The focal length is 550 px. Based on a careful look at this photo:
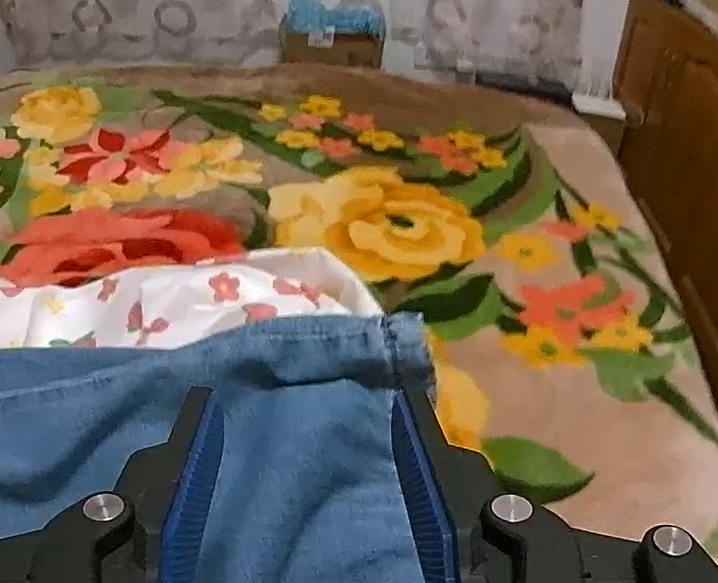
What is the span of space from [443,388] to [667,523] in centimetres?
27.4

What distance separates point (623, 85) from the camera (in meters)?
1.639

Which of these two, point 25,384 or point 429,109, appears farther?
point 429,109

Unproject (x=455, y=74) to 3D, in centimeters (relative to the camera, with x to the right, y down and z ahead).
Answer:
(32.7, -70.1, 170.2)

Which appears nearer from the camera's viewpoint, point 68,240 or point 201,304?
point 201,304

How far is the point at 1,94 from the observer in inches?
38.85

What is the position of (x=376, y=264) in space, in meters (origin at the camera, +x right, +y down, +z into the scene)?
(0.022, -0.033, 0.697)

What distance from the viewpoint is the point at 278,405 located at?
0.672ft

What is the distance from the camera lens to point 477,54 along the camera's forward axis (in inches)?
65.24

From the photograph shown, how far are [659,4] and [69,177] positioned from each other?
1632 mm

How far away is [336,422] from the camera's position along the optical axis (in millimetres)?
200

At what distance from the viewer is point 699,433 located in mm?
527

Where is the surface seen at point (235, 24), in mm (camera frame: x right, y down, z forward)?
(-395, -881, 1655)

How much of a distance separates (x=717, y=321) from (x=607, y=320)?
29.19 inches

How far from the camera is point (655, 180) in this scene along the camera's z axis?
4.817 feet

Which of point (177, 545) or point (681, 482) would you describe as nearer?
point (177, 545)

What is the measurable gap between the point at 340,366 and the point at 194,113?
0.906m

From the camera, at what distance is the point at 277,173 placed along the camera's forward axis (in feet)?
2.796

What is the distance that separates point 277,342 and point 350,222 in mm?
565

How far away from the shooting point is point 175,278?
1.759ft

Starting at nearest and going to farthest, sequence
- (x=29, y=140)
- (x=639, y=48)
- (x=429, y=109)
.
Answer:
(x=29, y=140)
(x=429, y=109)
(x=639, y=48)

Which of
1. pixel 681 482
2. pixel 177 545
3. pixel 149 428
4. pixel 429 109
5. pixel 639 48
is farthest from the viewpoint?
pixel 639 48

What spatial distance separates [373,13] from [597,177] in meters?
1.001
